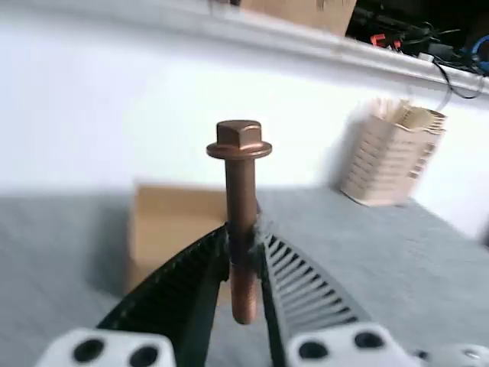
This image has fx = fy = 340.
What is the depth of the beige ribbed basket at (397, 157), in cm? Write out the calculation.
Physical size ~ 22.9 cm
Opposite edges: (362, 204), (414, 104)
Size in the image = sqrt((414 - 362)**2 + (204 - 104)**2) = 113 px
Distance from the camera = focal length * physical size / size in the image = 340 * 22.9 / 113 = 68.9 cm
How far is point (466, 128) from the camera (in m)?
0.82
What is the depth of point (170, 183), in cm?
54.2
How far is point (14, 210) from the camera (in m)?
0.41
